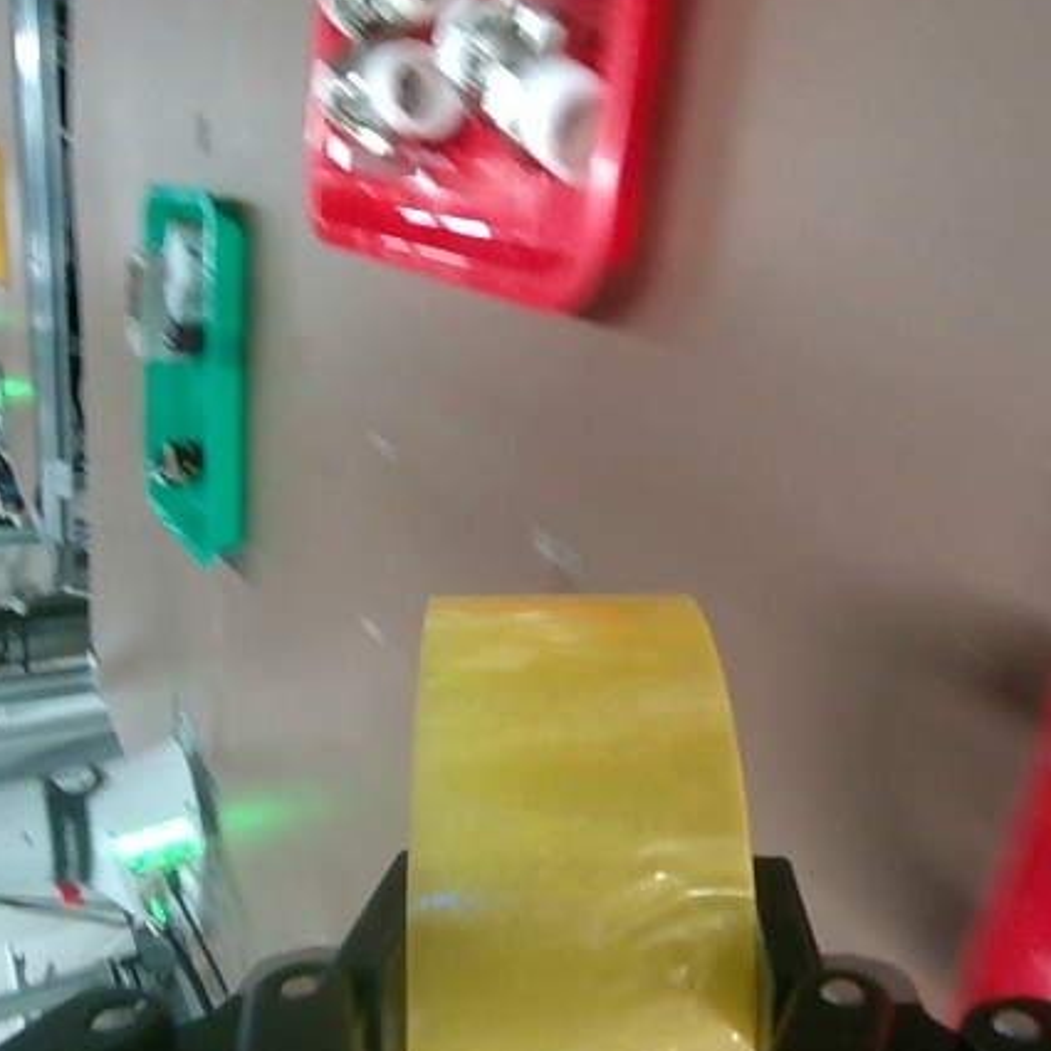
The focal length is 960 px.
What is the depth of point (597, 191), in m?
0.362
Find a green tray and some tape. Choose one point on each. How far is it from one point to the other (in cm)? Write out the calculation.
Green tray: pixel (204, 527), depth ≈ 92.6 cm
Tape: pixel (584, 906), depth ≈ 12.6 cm
Gap across the image ≈ 44.3 cm
Depth gap = 92.6 - 12.6 = 80.0 cm
Distance = √(gap across the image² + depth gap²) = √(44.3² + 80.0²) = 91.4 cm
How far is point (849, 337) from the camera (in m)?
0.311
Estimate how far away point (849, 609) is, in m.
0.321
